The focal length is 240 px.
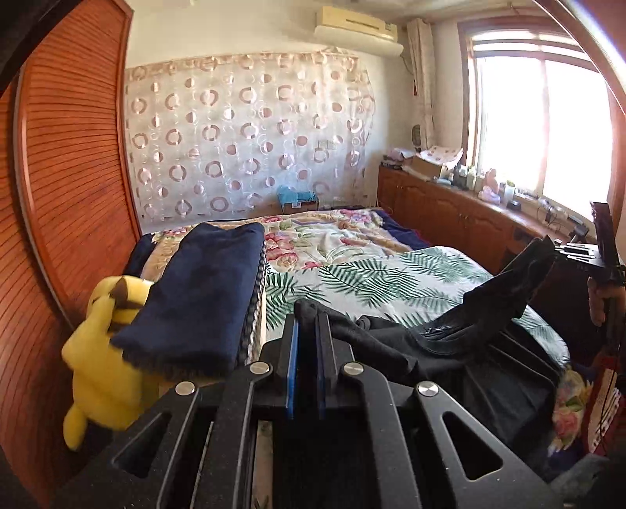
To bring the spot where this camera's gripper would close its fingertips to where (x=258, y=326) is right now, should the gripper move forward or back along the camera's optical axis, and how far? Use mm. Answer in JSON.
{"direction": "forward", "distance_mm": 162}

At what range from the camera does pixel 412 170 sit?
5.739 ft

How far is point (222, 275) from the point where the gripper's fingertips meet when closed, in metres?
0.205

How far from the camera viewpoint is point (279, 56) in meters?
1.382

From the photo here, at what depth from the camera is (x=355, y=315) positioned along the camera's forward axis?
0.365 meters

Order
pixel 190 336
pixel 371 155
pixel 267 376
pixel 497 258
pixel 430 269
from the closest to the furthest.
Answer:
pixel 267 376 < pixel 190 336 < pixel 430 269 < pixel 497 258 < pixel 371 155

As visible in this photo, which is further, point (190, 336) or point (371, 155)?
point (371, 155)

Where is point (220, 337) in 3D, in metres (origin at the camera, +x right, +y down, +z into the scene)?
(-0.088, 0.074, 0.226)

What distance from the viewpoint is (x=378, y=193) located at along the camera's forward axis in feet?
7.271

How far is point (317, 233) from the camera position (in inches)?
47.78

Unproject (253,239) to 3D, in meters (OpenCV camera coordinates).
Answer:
(-0.085, -0.038, 0.377)

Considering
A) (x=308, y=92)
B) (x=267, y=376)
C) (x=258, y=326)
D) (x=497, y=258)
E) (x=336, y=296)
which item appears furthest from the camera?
(x=308, y=92)

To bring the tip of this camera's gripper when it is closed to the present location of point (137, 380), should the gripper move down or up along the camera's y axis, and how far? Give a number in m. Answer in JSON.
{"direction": "down", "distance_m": 0.167}

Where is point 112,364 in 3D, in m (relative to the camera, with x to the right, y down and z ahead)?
(-0.330, 0.170, 0.282)

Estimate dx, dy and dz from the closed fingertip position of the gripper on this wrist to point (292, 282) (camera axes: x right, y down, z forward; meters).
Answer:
(-0.026, -0.001, 0.310)

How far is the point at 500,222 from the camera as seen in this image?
1075mm

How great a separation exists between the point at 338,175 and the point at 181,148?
134.0 centimetres

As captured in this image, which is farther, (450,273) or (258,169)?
(258,169)

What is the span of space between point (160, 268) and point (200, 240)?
57.2cm

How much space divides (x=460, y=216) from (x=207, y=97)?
2.022 metres

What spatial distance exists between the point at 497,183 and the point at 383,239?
102.0 cm

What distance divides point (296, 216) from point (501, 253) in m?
1.269

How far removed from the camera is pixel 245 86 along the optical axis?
4.752ft

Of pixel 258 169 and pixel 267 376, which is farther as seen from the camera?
pixel 258 169

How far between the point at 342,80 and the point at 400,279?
195.9 cm

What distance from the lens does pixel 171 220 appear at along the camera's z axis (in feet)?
5.853

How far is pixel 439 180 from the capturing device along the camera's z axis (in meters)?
1.548
